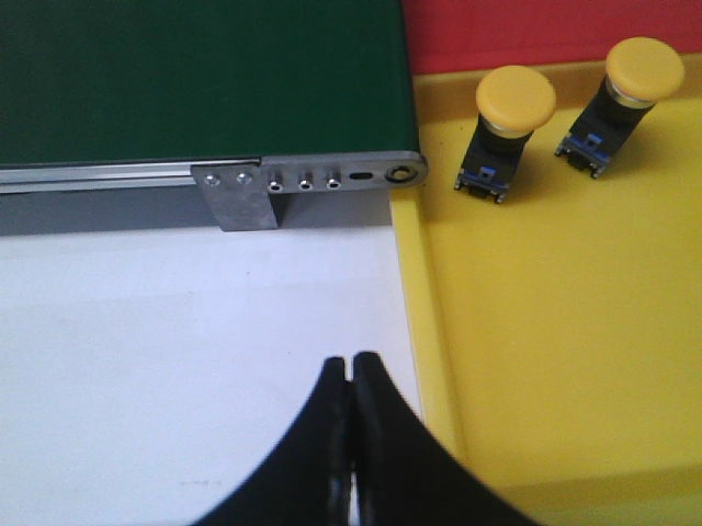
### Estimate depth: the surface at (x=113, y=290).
roughly 306 millimetres

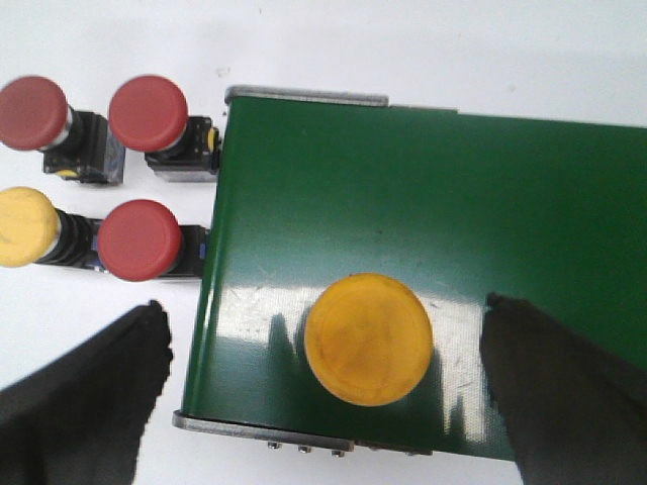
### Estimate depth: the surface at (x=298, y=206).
roughly 231 millimetres

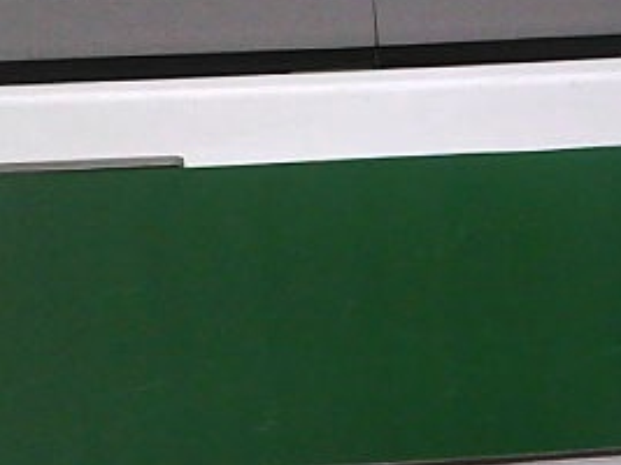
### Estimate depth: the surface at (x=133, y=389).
roughly 373 millimetres

